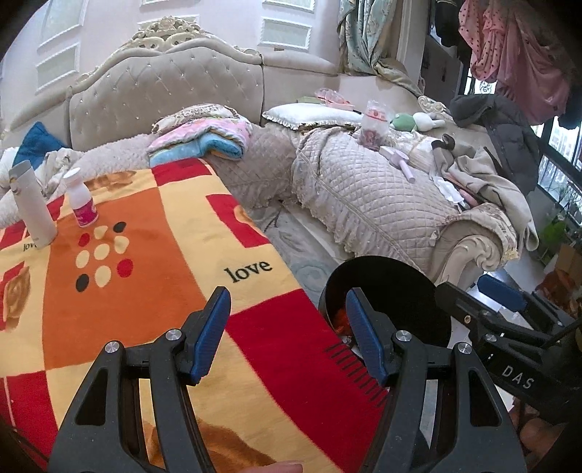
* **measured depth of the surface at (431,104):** 106.5 cm.
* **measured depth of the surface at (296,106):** 140.2 cm.
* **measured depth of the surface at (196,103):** 120.1 cm.
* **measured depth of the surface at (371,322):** 8.3 cm.
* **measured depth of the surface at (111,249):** 25.9 cm.
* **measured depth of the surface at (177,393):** 4.8 cm.
